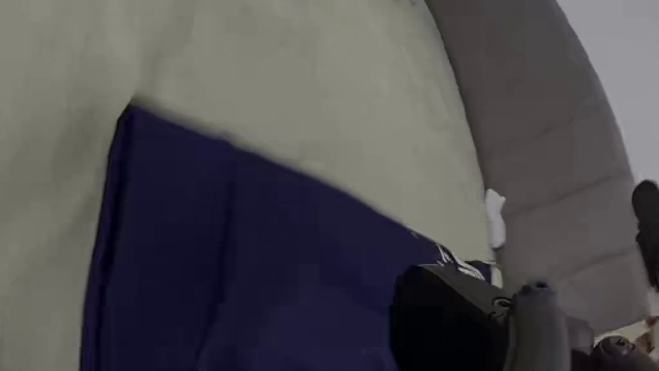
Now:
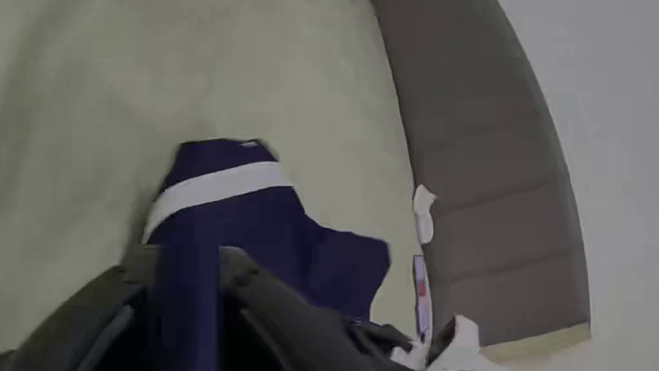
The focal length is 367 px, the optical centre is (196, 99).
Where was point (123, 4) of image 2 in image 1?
[226, 32]
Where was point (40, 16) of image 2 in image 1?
[155, 49]
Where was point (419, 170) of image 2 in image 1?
[488, 173]
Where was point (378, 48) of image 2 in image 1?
[440, 53]
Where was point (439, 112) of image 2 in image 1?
[503, 113]
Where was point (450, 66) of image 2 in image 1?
[511, 66]
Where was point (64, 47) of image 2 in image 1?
[182, 78]
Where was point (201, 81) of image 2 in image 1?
[302, 103]
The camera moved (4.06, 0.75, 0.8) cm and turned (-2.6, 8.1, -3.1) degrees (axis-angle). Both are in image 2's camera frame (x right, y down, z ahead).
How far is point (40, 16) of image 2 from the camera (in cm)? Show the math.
Match in image 1: (155, 49)
Lens distortion: too large to triangulate
Depth by eye ≈ 20.6 cm
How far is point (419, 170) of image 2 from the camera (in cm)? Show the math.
Match in image 1: (488, 173)
Lens distortion: too large to triangulate
Depth by eye ≈ 77.8 cm
